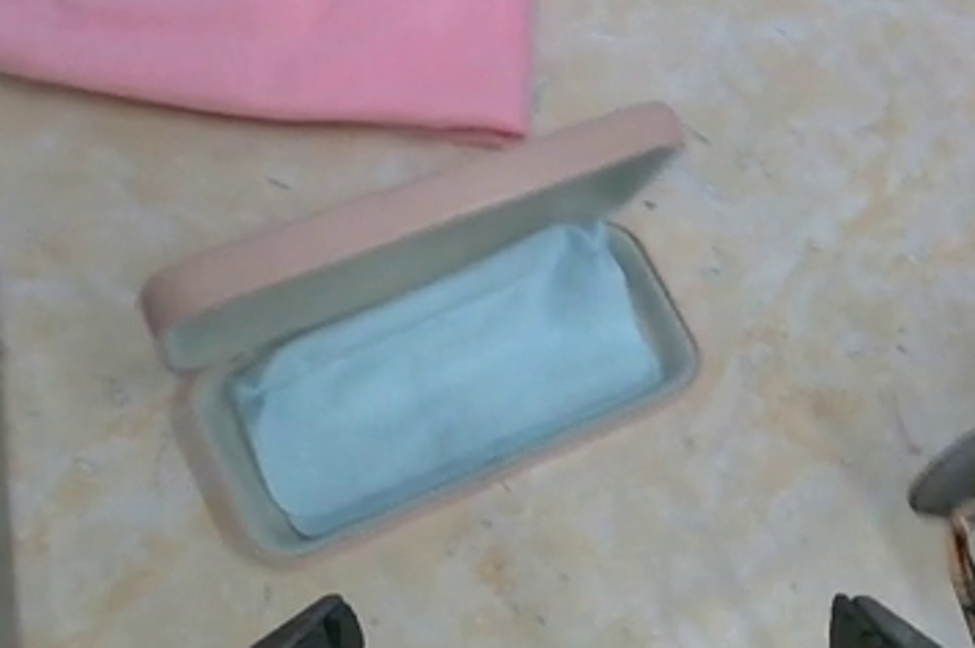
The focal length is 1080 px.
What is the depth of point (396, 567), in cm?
34.2
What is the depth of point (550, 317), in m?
0.364
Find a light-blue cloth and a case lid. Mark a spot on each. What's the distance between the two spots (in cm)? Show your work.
Light-blue cloth: at (407, 396), depth ≈ 35.1 cm
Case lid: at (232, 300), depth ≈ 26.9 cm
Difference in the image plane ≈ 3.5 cm
Depth difference = 35.1 − 26.9 = 8.2 cm
Total distance = √(difference in the image plane² + depth difference²) = √(3.5² + 8.2²) = 8.9 cm
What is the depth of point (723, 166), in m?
0.411
